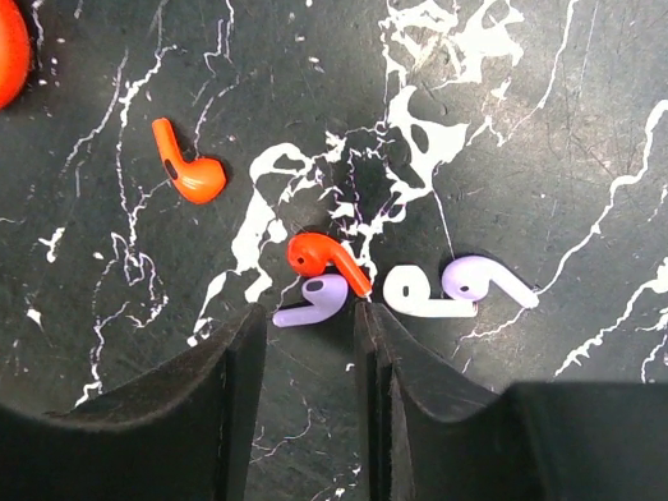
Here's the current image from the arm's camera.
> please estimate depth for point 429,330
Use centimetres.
18.2 centimetres.
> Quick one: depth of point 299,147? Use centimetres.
17.3 centimetres.
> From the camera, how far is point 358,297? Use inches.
7.2 inches.
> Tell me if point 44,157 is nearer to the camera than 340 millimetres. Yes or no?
Yes.
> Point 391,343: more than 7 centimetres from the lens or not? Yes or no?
Yes.
